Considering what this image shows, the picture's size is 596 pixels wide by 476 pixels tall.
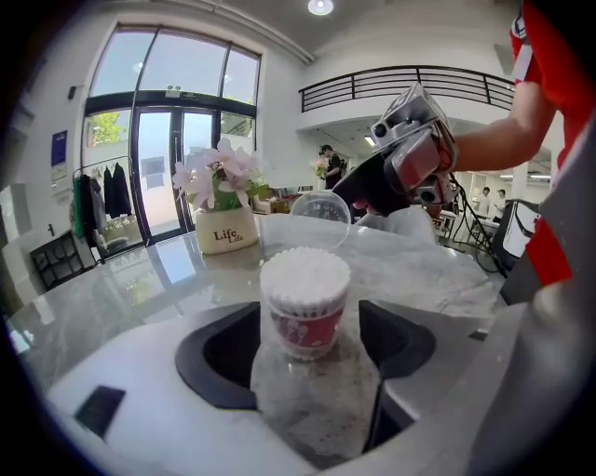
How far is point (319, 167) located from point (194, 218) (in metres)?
2.363

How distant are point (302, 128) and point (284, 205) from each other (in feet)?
7.382

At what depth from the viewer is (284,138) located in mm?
2973

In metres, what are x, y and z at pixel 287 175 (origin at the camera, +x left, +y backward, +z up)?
(0.452, -3.356, 1.491)

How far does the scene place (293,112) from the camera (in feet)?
9.528

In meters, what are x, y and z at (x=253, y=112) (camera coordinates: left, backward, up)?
(1.100, -2.331, 2.621)

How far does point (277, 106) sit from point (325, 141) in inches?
83.34

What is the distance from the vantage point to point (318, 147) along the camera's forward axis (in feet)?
13.244

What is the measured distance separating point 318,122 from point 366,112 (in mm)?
1174

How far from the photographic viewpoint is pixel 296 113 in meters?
2.977

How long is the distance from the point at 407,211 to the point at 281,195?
2722 millimetres

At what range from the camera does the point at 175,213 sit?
6.217 feet

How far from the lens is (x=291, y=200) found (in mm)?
2913

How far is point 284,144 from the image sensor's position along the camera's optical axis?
3.030 meters

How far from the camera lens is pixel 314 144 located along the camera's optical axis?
3832 millimetres

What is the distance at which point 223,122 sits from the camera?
2.011m

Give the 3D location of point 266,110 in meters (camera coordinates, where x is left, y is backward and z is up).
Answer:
(0.827, -2.373, 2.677)

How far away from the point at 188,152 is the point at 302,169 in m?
2.751
